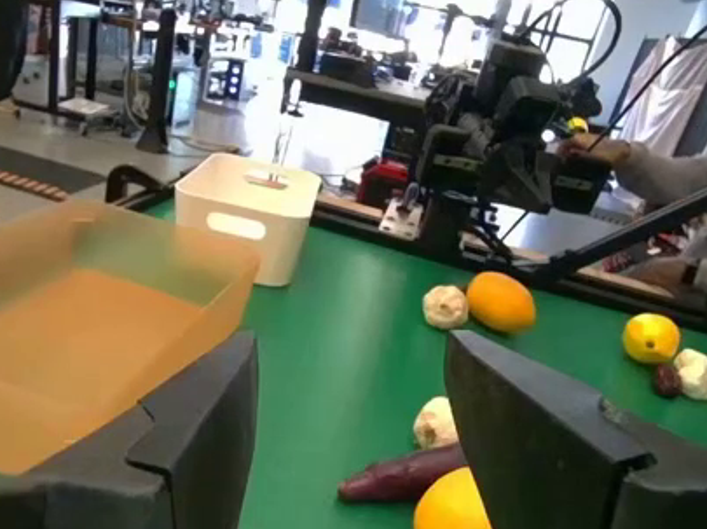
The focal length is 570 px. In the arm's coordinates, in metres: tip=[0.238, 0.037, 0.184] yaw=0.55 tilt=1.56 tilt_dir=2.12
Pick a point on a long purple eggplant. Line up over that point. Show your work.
Long purple eggplant: pixel (393, 480)
Going straight down, the gripper lands: below the image
Gap right in the image ≈ 0.078 m
Gap up in the image ≈ 0.171 m
Image right, in the arm's axes = (cos(yaw), sin(yaw)) = (cos(0.55), sin(0.55)) = (0.853, 0.523)
Image up, in the arm's axes = (-sin(yaw), cos(yaw)) = (-0.523, 0.853)
Move = gap right * image right + gap up * image up = 0.078 * (0.853, 0.523) + 0.171 * (-0.523, 0.853) = (-0.023, 0.187) m
Target = tip + move = (0.238, 0.037) + (-0.023, 0.187) = (0.215, 0.224) m
Distance to move = sqrt((-0.023)^2 + 0.187^2) = 0.188 m
Lined up before moving (within 0.02 m)? 0.188 >= 0.02, so no
